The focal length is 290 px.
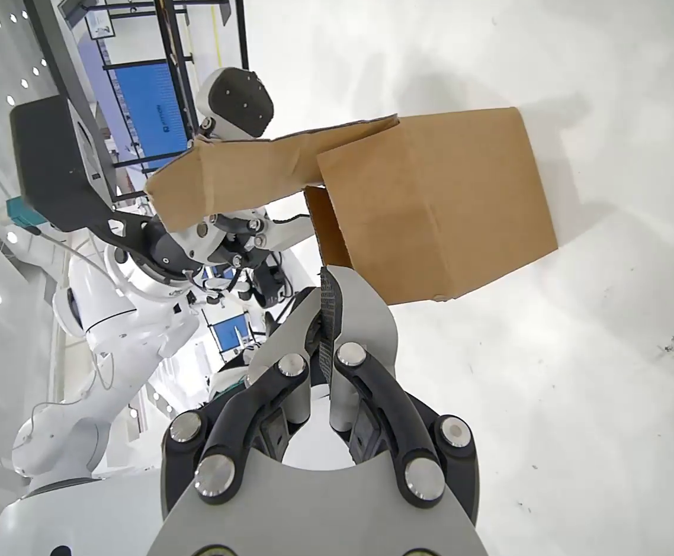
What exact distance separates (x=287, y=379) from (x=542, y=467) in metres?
0.23

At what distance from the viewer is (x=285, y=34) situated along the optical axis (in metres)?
0.33

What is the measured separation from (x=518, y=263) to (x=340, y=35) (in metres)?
0.25

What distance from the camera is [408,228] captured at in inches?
4.75

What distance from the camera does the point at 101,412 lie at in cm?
46.6

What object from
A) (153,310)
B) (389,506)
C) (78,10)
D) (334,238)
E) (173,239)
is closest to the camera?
(389,506)

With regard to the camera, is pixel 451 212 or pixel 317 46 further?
pixel 317 46

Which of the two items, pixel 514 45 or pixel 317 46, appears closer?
pixel 514 45

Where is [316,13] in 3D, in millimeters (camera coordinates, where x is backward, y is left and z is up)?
(-267, 21, 251)

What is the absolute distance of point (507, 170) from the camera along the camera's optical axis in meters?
0.14

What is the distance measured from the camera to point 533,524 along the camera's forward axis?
0.719ft

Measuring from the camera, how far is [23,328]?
3501 mm

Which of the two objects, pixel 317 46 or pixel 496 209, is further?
pixel 317 46

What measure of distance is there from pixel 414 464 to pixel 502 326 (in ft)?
0.56

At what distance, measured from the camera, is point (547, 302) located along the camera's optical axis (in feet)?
0.54

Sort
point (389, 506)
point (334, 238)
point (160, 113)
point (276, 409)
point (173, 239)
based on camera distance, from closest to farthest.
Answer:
point (389, 506), point (276, 409), point (334, 238), point (173, 239), point (160, 113)

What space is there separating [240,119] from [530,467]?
1.134 ft

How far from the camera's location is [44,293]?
3.91 meters

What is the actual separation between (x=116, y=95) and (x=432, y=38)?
363.9 cm

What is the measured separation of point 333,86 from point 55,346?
17.171ft

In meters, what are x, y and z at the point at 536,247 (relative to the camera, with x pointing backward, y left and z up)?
(-0.143, -0.098, 0.014)

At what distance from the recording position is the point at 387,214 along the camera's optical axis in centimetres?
12.3

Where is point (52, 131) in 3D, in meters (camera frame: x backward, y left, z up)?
(-0.127, 0.137, 0.070)
